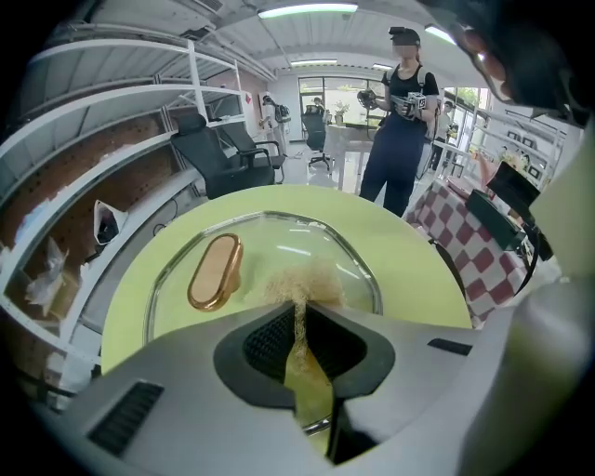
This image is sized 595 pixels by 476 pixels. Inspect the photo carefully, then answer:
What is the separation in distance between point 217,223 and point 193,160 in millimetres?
1046

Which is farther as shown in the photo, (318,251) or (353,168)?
(353,168)

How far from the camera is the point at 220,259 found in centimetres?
11.1

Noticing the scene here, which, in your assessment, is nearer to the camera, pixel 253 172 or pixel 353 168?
pixel 253 172

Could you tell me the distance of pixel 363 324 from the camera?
6.5cm

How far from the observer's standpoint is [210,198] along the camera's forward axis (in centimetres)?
107.1

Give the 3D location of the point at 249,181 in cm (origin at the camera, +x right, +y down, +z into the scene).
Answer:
(-42.6, -45.8, 113.7)

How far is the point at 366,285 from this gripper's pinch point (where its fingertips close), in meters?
0.09

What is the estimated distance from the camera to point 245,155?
1305 mm

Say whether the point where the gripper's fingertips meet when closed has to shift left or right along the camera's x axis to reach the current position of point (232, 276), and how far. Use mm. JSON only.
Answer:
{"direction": "left", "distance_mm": 62}

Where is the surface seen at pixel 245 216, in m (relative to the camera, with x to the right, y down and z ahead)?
(-0.103, -0.036, 0.262)

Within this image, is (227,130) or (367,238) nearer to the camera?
(367,238)

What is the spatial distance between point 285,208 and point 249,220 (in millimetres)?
78

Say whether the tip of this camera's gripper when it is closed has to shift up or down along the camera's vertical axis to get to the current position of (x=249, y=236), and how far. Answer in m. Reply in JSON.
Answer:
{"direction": "up", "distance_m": 0.050}

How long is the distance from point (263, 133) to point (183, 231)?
3.64 metres

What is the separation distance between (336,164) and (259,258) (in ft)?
5.58

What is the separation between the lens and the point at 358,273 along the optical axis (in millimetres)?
167

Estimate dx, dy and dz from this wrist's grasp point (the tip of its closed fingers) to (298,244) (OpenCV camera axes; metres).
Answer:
(-0.008, -0.039, 0.104)

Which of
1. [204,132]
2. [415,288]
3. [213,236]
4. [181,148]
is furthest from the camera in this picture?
[204,132]

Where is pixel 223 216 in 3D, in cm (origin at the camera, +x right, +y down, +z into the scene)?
(-16.8, -4.1, 29.0)

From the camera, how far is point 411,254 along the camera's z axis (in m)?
0.18

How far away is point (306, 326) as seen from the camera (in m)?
0.10

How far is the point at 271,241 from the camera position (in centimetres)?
22.2

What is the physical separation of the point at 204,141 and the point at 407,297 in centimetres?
161.6

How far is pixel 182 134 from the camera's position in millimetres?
770

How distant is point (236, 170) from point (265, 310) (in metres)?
0.96

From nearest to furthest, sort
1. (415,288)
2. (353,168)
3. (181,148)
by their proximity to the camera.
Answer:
1. (415,288)
2. (181,148)
3. (353,168)
